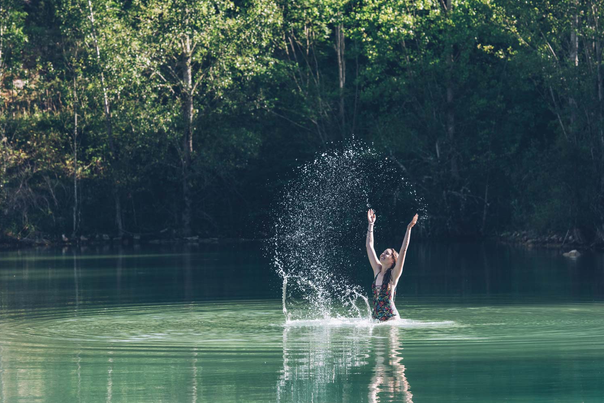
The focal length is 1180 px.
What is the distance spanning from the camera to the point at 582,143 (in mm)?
53091

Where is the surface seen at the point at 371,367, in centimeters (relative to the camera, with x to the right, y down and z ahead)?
(92, 219, 1555)

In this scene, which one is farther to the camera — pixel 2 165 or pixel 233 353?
pixel 2 165

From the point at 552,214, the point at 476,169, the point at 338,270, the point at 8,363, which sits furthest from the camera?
the point at 476,169

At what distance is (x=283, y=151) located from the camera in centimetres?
6816

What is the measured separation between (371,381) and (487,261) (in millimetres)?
29179

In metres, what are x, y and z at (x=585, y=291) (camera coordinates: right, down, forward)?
(6.95, 2.21, 28.85)

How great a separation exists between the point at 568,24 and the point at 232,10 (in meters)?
24.8

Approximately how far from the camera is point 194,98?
6774 centimetres

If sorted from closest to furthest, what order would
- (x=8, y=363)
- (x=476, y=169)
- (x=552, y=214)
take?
(x=8, y=363), (x=552, y=214), (x=476, y=169)

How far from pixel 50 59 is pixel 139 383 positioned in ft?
188

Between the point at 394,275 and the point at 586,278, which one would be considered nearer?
the point at 394,275

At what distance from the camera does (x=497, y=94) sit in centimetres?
6485

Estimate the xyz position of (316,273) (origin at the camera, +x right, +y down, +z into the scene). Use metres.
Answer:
(0.51, 2.53, 41.45)

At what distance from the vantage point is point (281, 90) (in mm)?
69933

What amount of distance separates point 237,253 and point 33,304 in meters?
24.6

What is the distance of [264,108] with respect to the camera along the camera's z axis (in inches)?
2650

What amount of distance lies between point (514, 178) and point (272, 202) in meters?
13.9

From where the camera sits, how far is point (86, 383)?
14590 millimetres

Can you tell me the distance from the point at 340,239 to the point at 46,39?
855 inches

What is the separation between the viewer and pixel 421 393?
13.4 meters

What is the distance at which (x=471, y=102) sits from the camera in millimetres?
64429

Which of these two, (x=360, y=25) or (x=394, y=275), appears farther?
(x=360, y=25)
